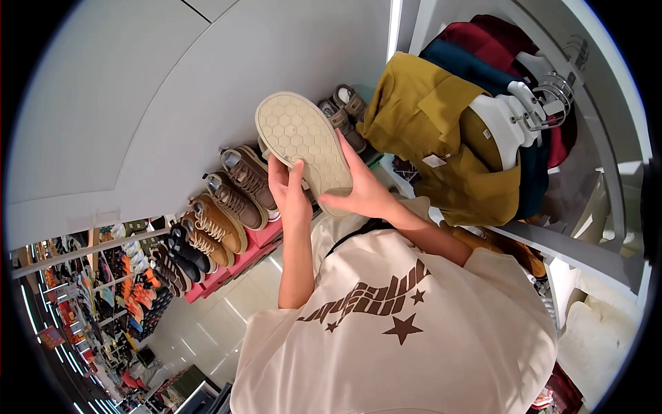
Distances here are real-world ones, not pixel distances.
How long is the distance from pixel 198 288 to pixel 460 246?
1065 mm

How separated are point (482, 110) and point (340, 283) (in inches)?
14.28

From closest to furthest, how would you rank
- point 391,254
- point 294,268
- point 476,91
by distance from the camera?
point 476,91 → point 391,254 → point 294,268

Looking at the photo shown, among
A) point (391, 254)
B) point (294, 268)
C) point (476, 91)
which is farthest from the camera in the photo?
point (294, 268)

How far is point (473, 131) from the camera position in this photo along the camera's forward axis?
1.026 ft

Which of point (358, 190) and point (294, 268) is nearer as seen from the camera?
point (358, 190)

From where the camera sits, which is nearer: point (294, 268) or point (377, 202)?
point (377, 202)

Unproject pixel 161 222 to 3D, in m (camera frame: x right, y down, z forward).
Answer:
(-0.830, 0.055, 0.765)

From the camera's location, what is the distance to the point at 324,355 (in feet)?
0.733

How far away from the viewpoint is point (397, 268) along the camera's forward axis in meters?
0.319

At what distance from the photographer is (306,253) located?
0.426 meters

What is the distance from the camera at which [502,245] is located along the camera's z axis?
0.772 m

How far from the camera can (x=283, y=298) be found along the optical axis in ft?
1.430

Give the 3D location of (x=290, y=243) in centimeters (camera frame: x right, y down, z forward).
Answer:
(-8.4, 6.2, 39.3)

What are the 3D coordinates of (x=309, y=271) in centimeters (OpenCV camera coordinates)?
(-5.6, 12.8, 44.0)

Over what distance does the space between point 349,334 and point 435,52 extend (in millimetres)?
485

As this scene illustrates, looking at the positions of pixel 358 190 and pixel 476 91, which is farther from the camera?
pixel 358 190

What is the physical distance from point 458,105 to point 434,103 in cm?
5.2

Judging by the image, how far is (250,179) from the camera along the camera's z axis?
2.015ft

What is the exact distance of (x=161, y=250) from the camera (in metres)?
0.752

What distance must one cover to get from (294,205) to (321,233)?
289mm

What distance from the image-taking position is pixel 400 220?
379 millimetres

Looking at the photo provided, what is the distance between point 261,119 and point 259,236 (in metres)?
0.496
